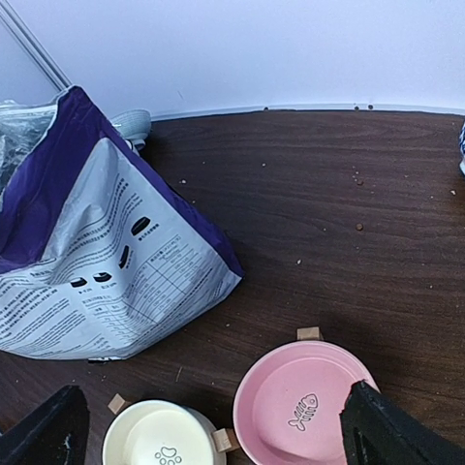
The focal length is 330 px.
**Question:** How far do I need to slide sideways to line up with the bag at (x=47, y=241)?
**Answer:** 0.102 meters to the left.

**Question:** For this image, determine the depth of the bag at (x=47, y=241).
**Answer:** 0.187 meters.

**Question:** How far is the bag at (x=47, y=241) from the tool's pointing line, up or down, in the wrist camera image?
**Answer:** 0.006 meters up.

